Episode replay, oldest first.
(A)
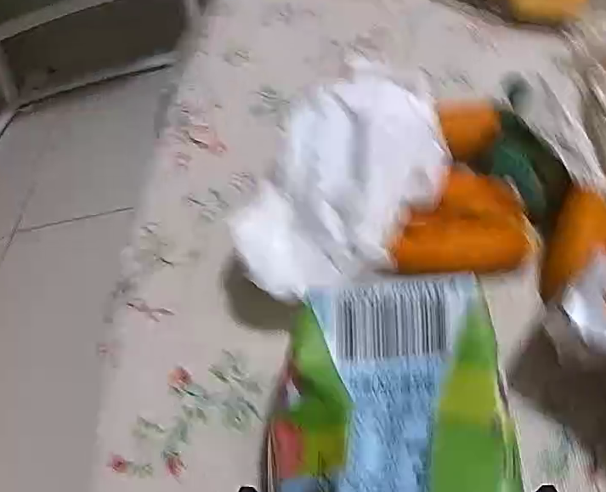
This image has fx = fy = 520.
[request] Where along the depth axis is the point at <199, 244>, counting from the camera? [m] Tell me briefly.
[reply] The depth of the point at <199, 244> is 0.205 meters.
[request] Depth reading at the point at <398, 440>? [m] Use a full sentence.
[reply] The point at <398, 440> has a depth from the camera of 0.099 meters.
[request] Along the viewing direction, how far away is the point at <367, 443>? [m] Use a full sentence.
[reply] Measured from the camera, the point at <367, 443> is 0.100 meters away.
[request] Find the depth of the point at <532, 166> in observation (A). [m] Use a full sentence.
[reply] Looking through the camera, the point at <532, 166> in observation (A) is about 0.182 meters away.
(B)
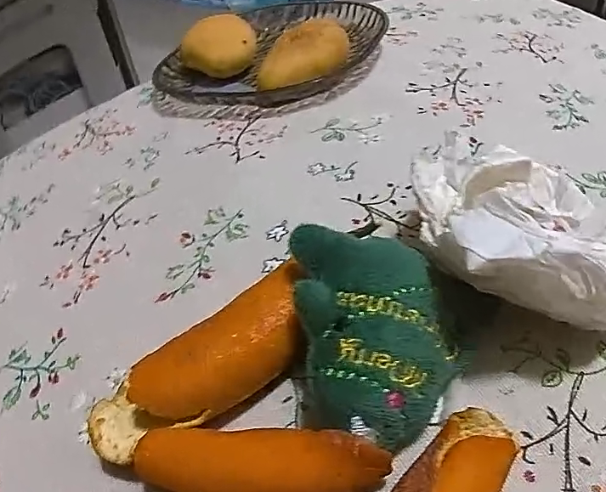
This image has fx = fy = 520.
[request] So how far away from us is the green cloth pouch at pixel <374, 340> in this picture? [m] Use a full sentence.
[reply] The distance from the camera to the green cloth pouch at pixel <374, 340> is 0.130 meters.
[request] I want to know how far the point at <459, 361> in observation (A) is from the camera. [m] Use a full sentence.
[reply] In camera coordinates, the point at <459, 361> in observation (A) has a depth of 0.108 meters.
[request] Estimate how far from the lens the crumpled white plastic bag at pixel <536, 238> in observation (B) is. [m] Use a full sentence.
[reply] The camera is separated from the crumpled white plastic bag at pixel <536, 238> in observation (B) by 0.119 meters.
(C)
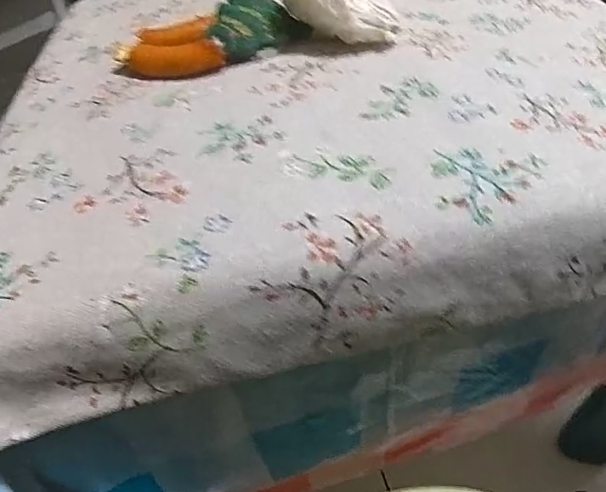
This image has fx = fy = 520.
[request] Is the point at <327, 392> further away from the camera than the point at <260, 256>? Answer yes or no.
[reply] yes
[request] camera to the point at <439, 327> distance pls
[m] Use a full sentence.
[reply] Judging by eye, the point at <439, 327> is 0.201 meters from the camera.
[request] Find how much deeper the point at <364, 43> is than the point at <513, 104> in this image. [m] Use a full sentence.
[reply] Behind the point at <513, 104>, at a greater camera distance, sits the point at <364, 43>, by 0.072 meters.
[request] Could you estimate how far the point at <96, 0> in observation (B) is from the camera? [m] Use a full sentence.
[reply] The z-distance from the camera to the point at <96, 0> in observation (B) is 0.963 meters.
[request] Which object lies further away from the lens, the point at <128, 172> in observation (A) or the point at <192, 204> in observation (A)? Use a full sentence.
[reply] Between the point at <128, 172> in observation (A) and the point at <192, 204> in observation (A), the more distant from the lens is the point at <128, 172> in observation (A).
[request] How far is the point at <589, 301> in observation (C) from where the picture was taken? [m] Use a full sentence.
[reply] Along the camera's viewing axis, the point at <589, 301> in observation (C) is 0.242 meters out.
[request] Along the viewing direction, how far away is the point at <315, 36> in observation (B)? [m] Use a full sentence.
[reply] Judging by eye, the point at <315, 36> in observation (B) is 0.288 meters from the camera.
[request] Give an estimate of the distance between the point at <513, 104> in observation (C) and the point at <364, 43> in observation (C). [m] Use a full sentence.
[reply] As the crow flies, the point at <513, 104> in observation (C) to the point at <364, 43> in observation (C) is 0.114 meters.
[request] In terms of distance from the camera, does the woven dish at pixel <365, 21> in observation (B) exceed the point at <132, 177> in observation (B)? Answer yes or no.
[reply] yes
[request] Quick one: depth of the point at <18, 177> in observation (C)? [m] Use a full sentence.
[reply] Measured from the camera, the point at <18, 177> in observation (C) is 0.249 meters away.
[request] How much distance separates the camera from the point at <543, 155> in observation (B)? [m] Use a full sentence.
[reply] The camera is separated from the point at <543, 155> in observation (B) by 0.223 meters.
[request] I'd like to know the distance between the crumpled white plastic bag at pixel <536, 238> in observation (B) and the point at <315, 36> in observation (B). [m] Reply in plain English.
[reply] Straight-line distance, the crumpled white plastic bag at pixel <536, 238> in observation (B) to the point at <315, 36> in observation (B): 0.213 meters.
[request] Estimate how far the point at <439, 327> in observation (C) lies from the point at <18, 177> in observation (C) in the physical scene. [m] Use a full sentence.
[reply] The segment joining the point at <18, 177> in observation (C) and the point at <439, 327> in observation (C) has a length of 0.224 meters.
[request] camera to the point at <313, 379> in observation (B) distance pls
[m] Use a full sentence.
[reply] Relative to the camera, the point at <313, 379> in observation (B) sits at a depth of 0.129 meters.
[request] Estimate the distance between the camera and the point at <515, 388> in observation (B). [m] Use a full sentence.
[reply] The point at <515, 388> in observation (B) sits 0.140 meters from the camera.
